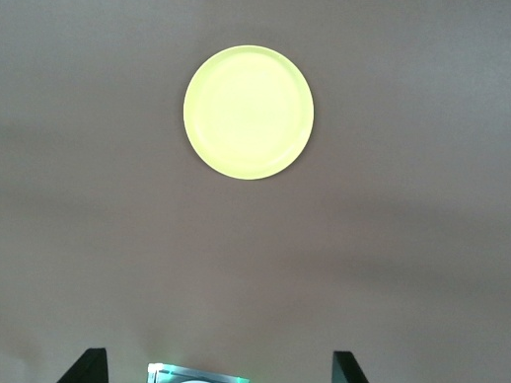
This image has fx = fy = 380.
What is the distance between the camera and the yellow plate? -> 55.1 cm
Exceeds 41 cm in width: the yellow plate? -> no
